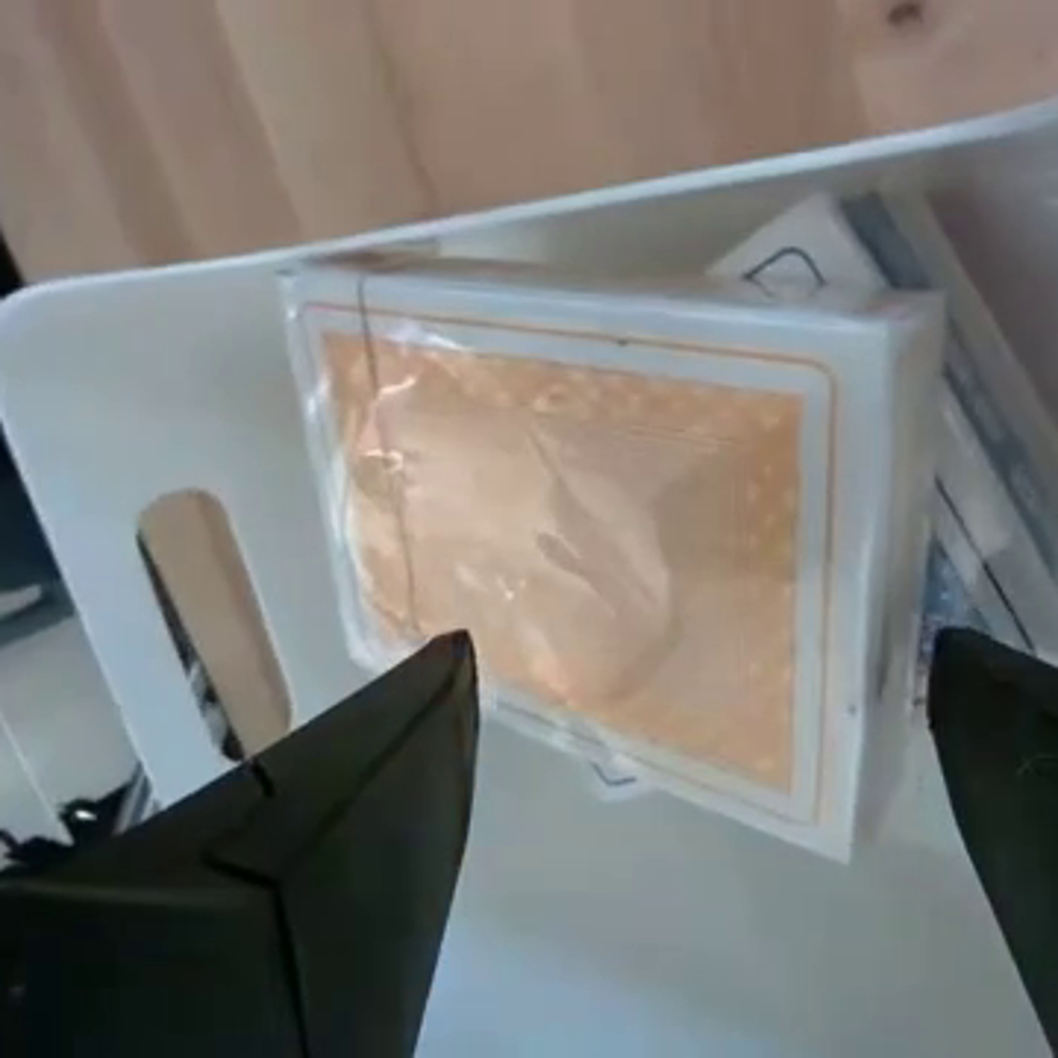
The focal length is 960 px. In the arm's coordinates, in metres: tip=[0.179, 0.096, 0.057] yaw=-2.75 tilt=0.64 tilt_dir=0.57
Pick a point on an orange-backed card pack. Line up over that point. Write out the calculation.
Orange-backed card pack: pixel (583, 574)
Going straight down, the gripper lands at: (733, 676)
Offset right in the picture ≈ -0.022 m
Offset up in the picture ≈ 0.006 m
Picture right, in the arm's axes = (cos(yaw), sin(yaw)) = (cos(-2.75), sin(-2.75)) = (-0.924, -0.382)
Picture up, in the arm's axes = (-sin(yaw), cos(yaw)) = (0.382, -0.924)
Move = offset right × picture right + offset up × picture up = -0.022 × (-0.924, -0.382) + 0.006 × (0.382, -0.924) = (0.023, 0.003) m
Target = tip + move = (0.179, 0.096) + (0.023, 0.003) = (0.202, 0.099) m
Distance to move = √(0.023² + 0.003²) = 0.023 m
Lined up already (within 0.02 m)? 0.023 ≥ 0.02, so no
